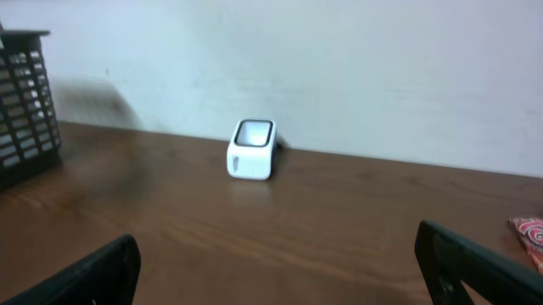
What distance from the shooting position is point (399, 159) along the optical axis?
1.988 ft

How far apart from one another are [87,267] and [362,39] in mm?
569

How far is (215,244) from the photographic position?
0.40 metres

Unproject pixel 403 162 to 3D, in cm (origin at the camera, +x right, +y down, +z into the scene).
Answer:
(29.5, 2.4, 60.2)

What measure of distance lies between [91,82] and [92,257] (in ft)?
2.88

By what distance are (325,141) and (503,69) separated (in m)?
0.35

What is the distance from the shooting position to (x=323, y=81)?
1.924 feet

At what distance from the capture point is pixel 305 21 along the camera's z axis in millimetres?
548

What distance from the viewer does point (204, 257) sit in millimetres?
376

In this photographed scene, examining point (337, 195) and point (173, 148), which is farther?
point (173, 148)

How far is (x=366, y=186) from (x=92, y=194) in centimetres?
51.6

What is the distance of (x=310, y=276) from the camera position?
34.5cm

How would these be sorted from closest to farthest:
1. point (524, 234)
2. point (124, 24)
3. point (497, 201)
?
point (524, 234), point (497, 201), point (124, 24)

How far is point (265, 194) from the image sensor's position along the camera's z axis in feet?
1.66

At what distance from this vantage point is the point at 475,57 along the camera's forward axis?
487mm

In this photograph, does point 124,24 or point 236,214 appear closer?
point 236,214

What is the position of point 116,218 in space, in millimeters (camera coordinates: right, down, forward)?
(-252, 111, 453)

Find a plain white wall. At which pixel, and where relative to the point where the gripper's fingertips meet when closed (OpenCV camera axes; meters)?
(356, 69), offset (0.178, -0.201, 0.461)
